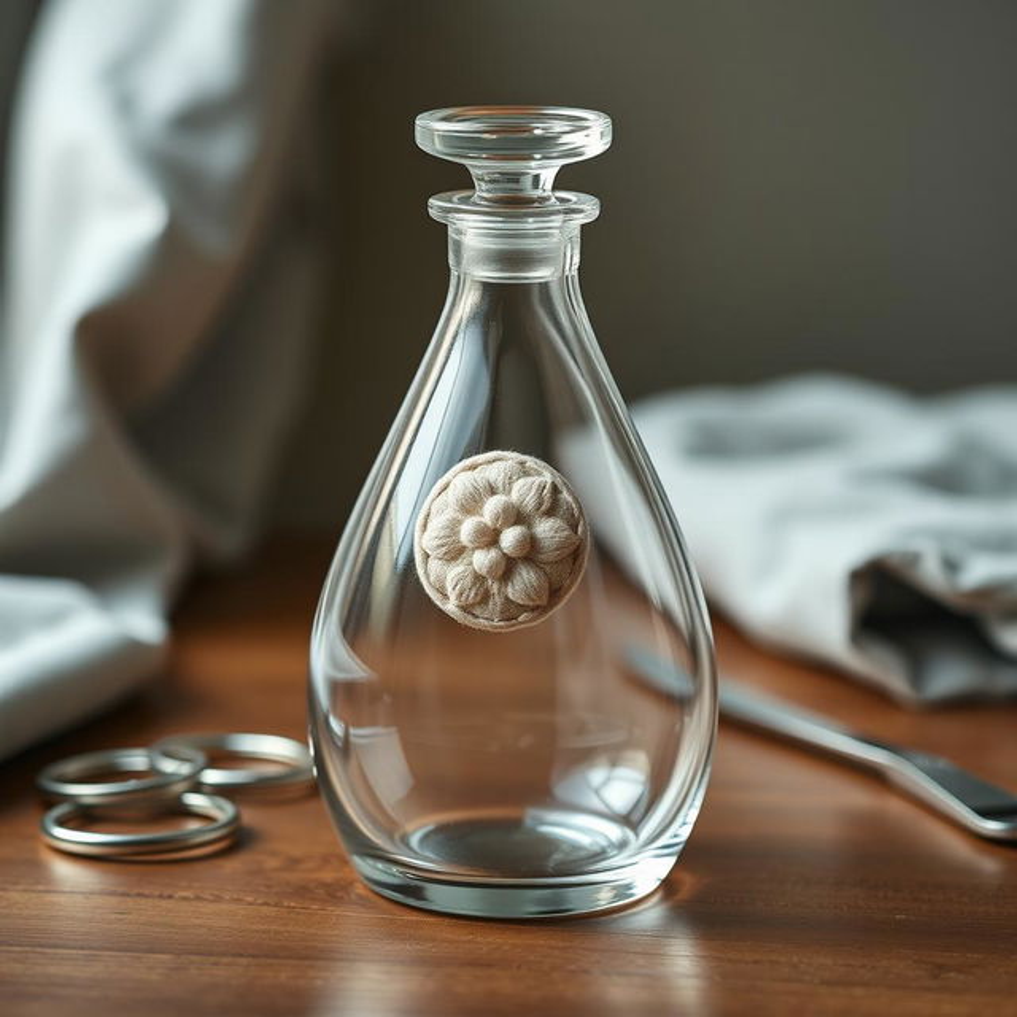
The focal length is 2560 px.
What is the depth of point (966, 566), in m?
0.878
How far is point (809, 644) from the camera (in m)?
0.911
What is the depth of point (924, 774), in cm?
77.0
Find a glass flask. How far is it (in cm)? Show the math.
Location: (514, 583)
Edges: (514, 107), (514, 914)
Span in the image = 914 − 107 = 807 px
True span ≈ 21.7 cm
Distance from the camera = focal length × true span / span in the image = 2560 × 21.7 / 807 = 68.8 cm
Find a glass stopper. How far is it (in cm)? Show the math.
Location: (514, 146)
Edges: (417, 143), (607, 146)
Span in the image = √((607 − 417)² + (146 − 143)²) = 190 px
True span ≈ 4.9 cm
Distance from the camera = focal length × true span / span in the image = 2560 × 4.9 / 190 = 66.0 cm
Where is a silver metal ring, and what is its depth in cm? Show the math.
Location: (142, 839)
Edges: (43, 836), (239, 820)
Span in the image = √((239 − 43)² + (836 − 820)²) = 197 px
True span ≈ 5.5 cm
Distance from the camera = focal length × true span / span in the image = 2560 × 5.5 / 197 = 71.5 cm
